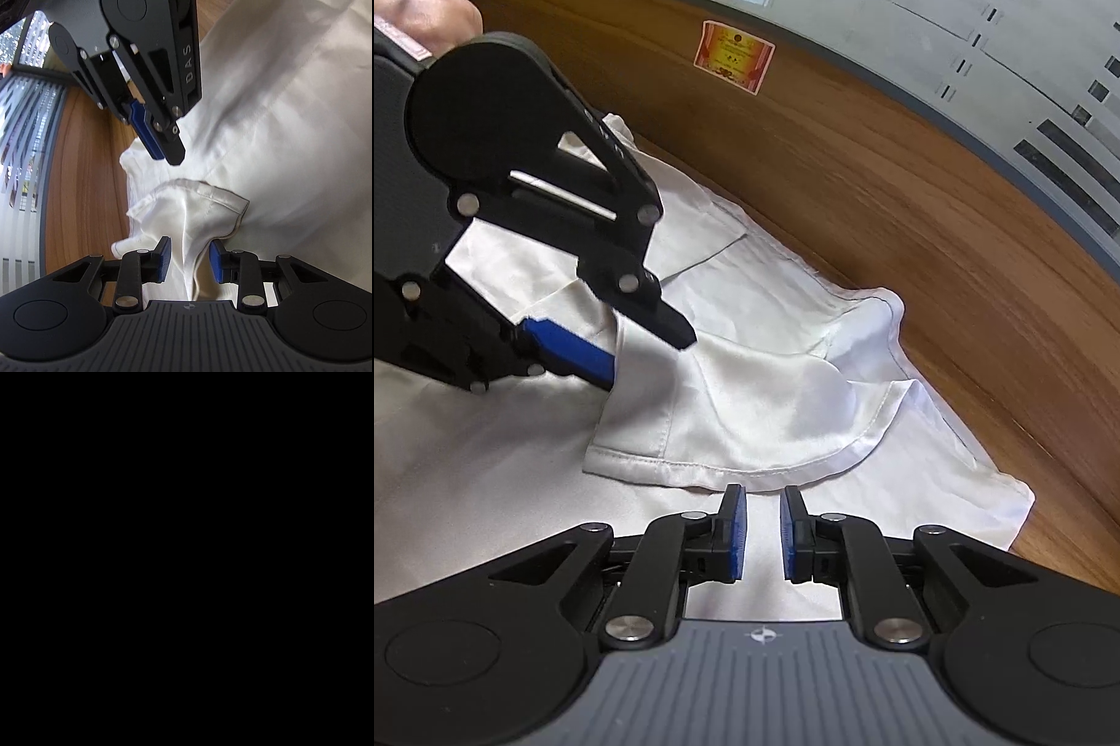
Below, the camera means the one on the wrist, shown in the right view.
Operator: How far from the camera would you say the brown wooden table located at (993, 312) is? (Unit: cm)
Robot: 27.0 cm.
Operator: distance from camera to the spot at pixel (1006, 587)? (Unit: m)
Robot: 0.060 m.
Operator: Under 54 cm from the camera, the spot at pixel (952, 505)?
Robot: Yep.
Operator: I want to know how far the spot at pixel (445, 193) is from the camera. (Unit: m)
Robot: 0.093 m.
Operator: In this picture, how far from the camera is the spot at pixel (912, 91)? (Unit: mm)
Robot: 228 mm.
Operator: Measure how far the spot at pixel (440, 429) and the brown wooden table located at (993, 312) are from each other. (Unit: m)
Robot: 0.320 m.
